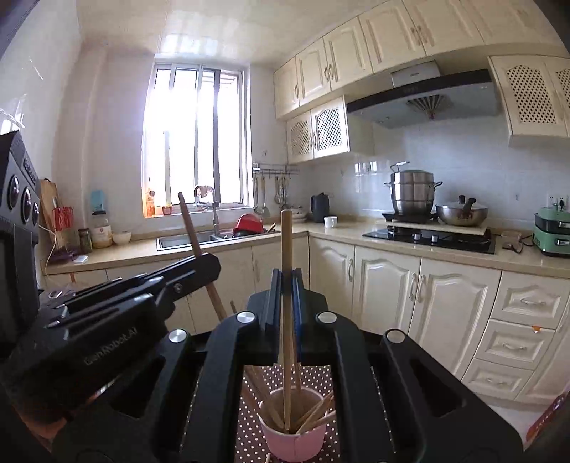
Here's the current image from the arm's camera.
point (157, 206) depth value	149.7 cm
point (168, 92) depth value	142.9 cm
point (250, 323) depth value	7.6 cm
